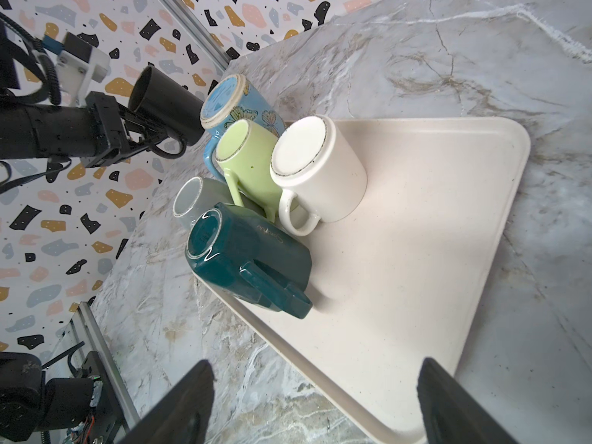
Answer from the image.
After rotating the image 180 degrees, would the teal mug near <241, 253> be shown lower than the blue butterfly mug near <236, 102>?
No
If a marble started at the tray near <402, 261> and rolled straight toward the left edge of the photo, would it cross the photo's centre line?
Yes
